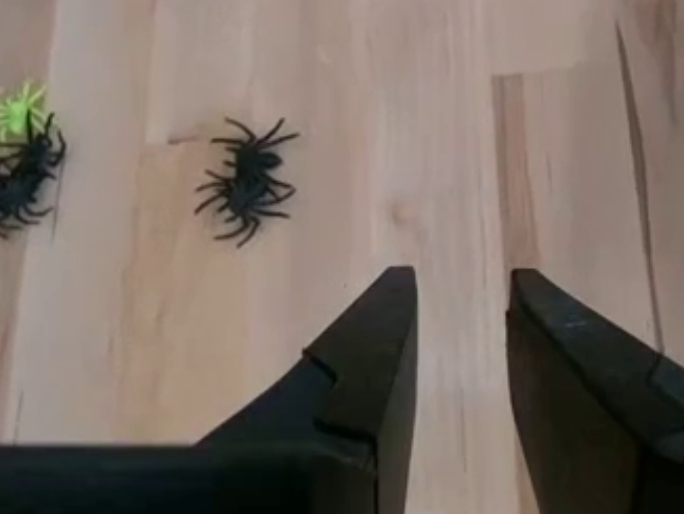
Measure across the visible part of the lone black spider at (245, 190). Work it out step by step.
Real size ~ 4.2 cm
Edge pixels: (240, 246), (252, 131)
Apparent size = sqrt((252 - 240)**2 + (246 - 131)**2) = 116 px
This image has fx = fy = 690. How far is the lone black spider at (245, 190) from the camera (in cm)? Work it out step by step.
Depth = focal length * real size / apparent size = 690 * 4.2 / 116 = 25.0 cm
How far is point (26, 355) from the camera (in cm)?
24.1
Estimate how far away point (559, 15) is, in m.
0.236
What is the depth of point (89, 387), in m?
0.234
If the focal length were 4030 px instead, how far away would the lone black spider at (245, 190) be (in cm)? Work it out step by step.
Depth = focal length * real size / apparent size = 4030 * 4.2 / 116 = 145.9 cm
